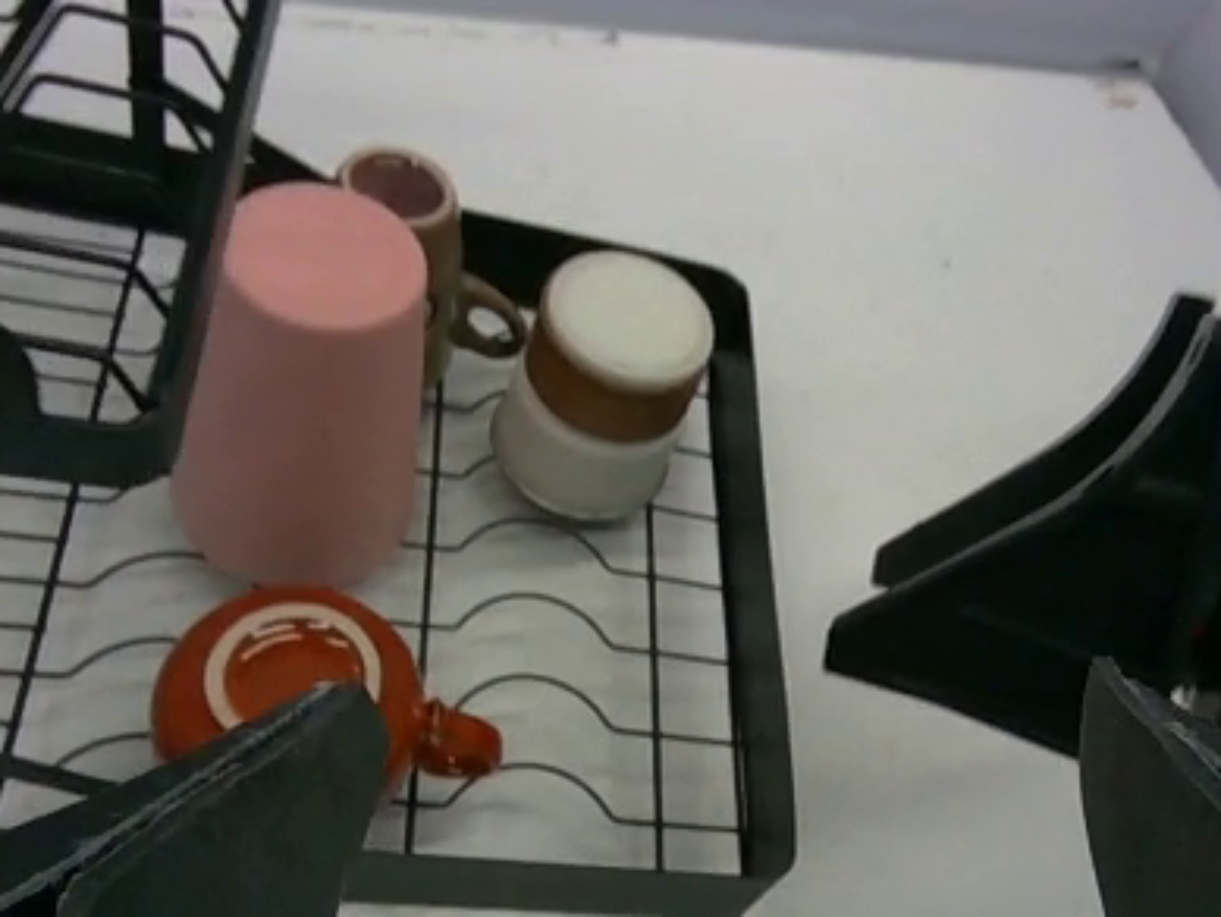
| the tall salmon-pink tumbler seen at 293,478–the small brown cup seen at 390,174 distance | 0.130 metres |
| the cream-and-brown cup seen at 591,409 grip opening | 0.063 metres |
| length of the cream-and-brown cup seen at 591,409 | 0.107 metres |
